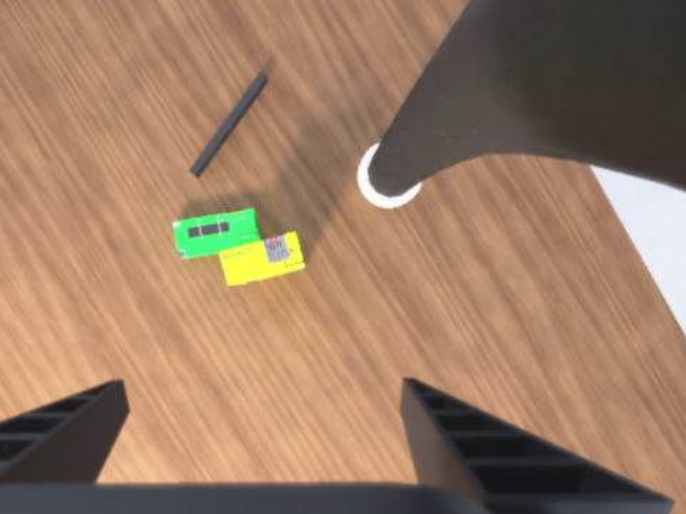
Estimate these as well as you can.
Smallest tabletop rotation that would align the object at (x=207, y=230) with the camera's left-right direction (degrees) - 10°
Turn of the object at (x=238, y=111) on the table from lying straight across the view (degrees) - 53°
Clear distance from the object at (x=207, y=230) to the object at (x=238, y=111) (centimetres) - 5.9 cm
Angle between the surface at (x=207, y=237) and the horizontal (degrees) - 0°
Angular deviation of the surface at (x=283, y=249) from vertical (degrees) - 90°
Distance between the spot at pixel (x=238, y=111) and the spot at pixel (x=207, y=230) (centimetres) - 17.0 cm
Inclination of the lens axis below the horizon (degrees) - 83°
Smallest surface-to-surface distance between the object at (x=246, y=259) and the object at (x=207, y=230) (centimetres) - 0.8 cm
